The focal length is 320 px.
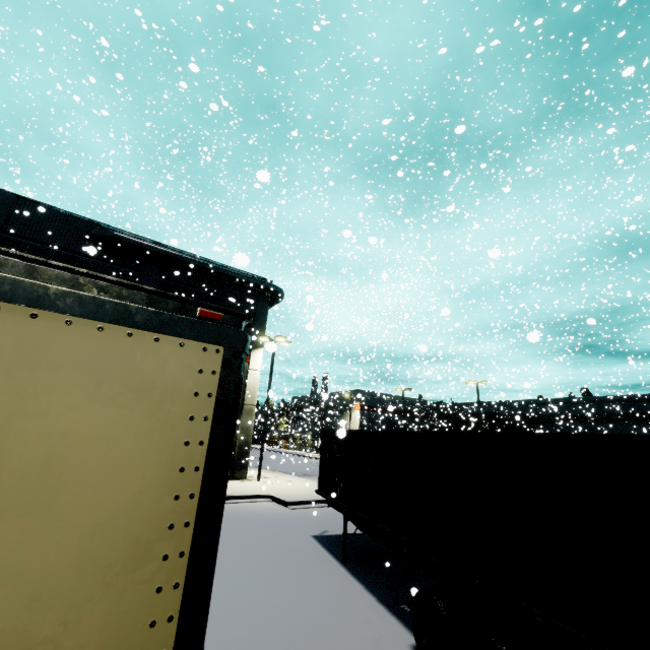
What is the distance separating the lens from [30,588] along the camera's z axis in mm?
1203

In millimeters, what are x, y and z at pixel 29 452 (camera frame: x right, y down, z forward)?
(-1166, 504, 1284)

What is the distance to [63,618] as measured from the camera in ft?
4.05

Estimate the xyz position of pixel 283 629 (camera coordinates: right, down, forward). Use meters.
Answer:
(-0.75, 5.55, 5.93)

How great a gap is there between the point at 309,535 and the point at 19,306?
12.8 metres

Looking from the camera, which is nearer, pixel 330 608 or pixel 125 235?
pixel 330 608

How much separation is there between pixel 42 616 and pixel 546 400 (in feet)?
203

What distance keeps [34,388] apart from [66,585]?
30.6 inches

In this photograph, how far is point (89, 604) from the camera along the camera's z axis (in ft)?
4.21

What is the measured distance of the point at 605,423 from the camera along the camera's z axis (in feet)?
146

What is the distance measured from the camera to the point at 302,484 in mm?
21359

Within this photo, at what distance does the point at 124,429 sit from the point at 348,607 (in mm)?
7817

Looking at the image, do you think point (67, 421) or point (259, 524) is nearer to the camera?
point (67, 421)

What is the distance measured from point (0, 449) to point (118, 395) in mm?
412

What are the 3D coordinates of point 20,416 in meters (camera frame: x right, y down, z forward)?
(-1.21, 0.37, 1.29)

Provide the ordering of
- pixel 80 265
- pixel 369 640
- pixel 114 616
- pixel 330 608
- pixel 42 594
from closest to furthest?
1. pixel 42 594
2. pixel 114 616
3. pixel 369 640
4. pixel 330 608
5. pixel 80 265

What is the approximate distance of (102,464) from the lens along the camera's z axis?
4.60 ft

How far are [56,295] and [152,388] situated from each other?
1.91ft

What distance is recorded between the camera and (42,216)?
19.0m

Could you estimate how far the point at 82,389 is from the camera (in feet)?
4.67

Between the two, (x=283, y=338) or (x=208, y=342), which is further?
(x=283, y=338)

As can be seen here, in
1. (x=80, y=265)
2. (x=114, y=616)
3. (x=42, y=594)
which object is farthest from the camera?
(x=80, y=265)

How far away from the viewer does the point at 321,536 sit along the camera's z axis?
11562mm
